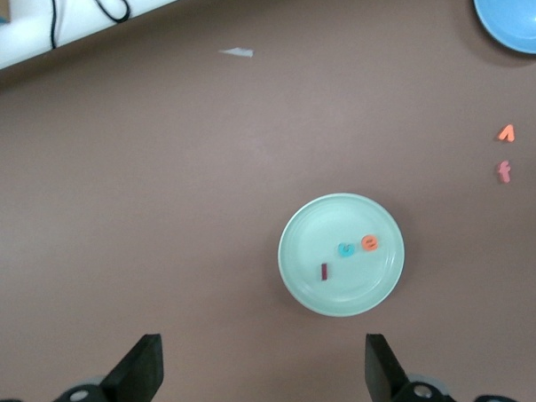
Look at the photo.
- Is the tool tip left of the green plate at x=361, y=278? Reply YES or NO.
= YES
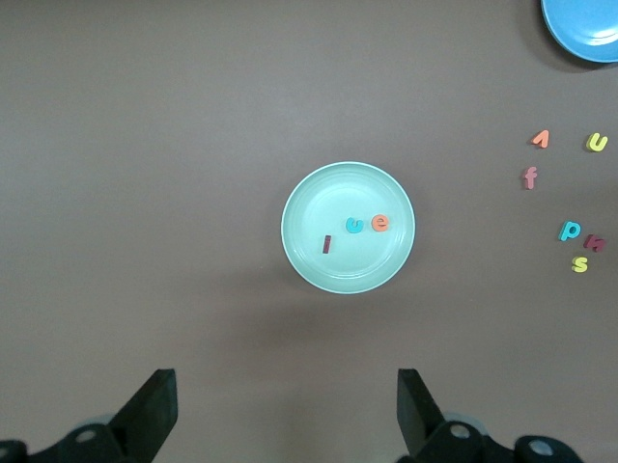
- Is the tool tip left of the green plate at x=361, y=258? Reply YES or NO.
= YES
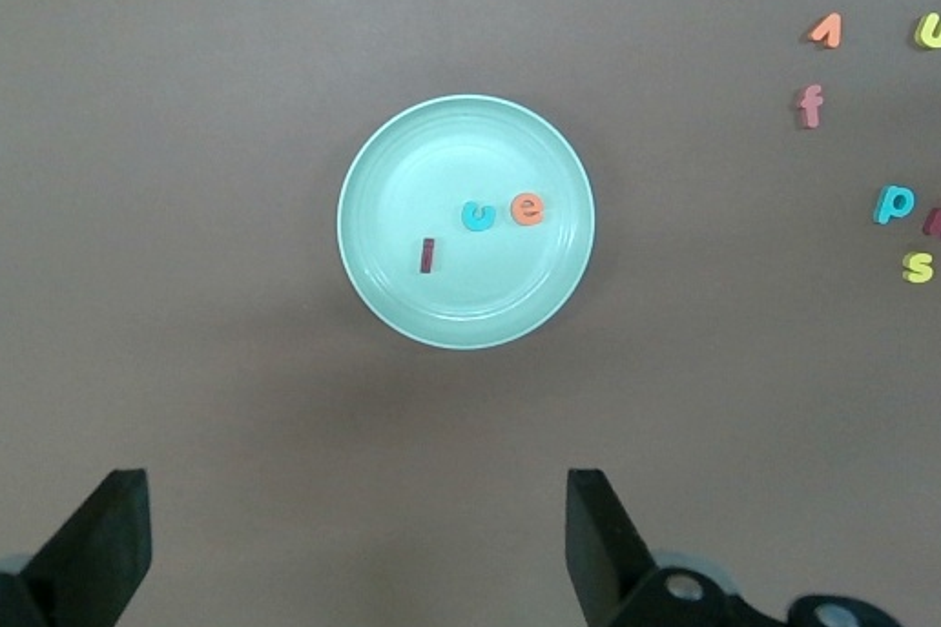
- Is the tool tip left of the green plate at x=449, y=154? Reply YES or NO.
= YES
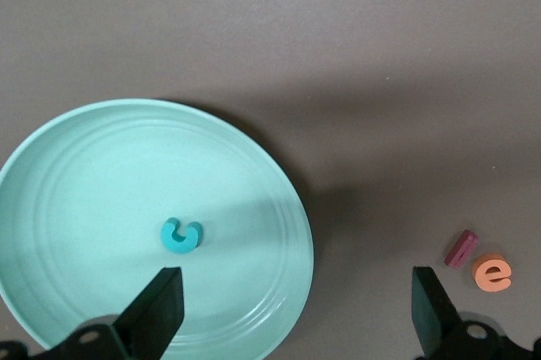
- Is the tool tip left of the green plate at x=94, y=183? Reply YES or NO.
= NO
